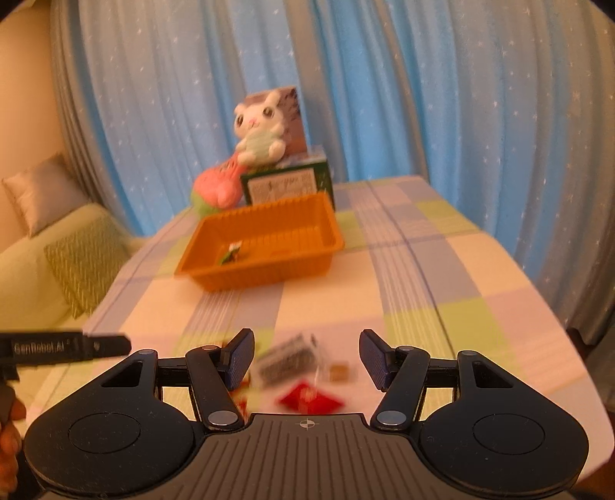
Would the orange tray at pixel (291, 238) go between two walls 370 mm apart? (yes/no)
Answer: Yes.
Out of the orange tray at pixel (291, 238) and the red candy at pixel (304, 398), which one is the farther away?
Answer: The orange tray.
